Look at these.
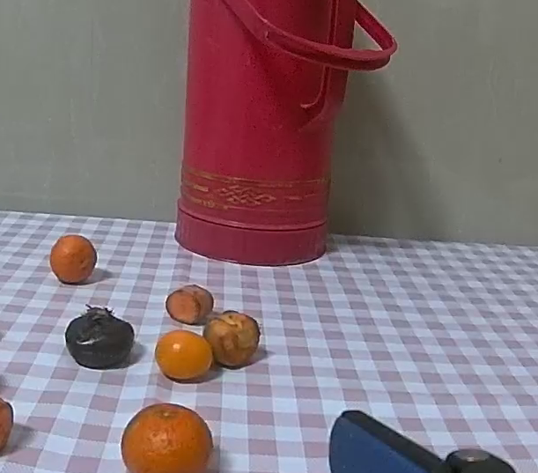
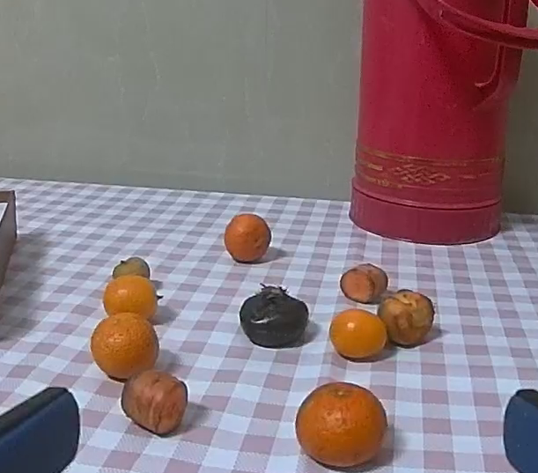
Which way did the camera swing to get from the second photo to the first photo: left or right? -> Right.
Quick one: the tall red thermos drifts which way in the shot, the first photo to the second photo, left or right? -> Right.
